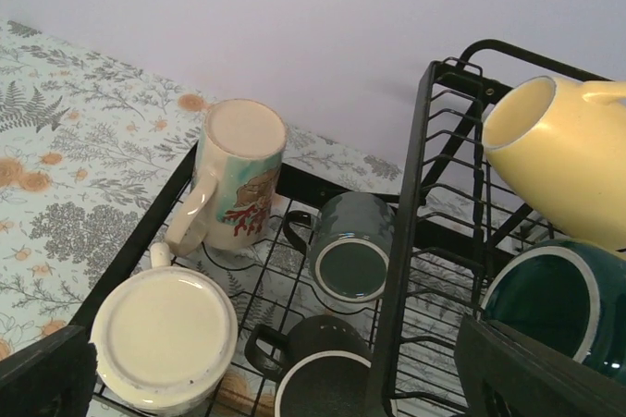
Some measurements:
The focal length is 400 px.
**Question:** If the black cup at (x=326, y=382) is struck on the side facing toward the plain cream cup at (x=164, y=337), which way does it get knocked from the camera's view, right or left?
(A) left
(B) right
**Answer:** (B)

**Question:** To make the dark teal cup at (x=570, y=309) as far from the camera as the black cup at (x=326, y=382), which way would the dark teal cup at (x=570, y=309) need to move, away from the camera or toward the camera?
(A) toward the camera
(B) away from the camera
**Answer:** (B)

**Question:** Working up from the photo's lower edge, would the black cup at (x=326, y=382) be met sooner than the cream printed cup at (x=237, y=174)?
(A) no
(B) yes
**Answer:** (B)

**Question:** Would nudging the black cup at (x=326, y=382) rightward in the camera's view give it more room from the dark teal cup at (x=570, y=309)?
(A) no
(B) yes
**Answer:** (A)

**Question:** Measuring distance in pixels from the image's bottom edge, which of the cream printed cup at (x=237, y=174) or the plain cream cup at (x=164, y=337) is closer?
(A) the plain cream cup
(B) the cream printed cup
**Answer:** (A)

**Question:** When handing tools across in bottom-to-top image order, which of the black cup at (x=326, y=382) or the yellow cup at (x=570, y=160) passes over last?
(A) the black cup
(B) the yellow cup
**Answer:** (B)

